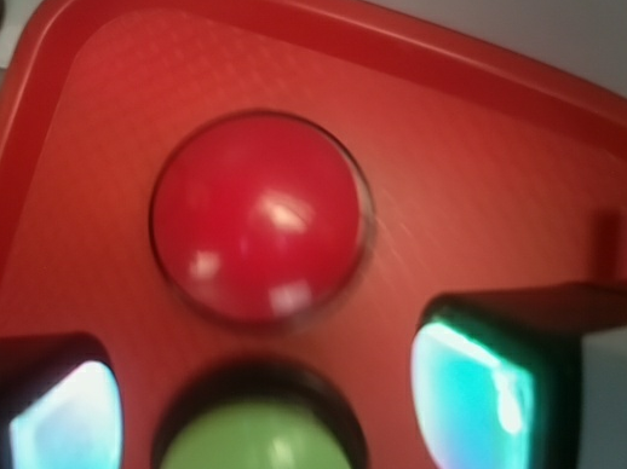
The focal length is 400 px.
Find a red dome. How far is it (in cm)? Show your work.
Position in the image: (260, 218)
Edges: (152, 231), (363, 206)
Apparent size = √((363 - 152)² + (231 - 206)²) = 212 px
True size ≈ 7.7 cm
Depth = focal length × true size / apparent size = 400 × 7.7 / 212 = 14.5 cm
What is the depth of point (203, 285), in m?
0.141
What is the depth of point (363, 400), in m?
0.166
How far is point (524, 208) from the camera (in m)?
0.168
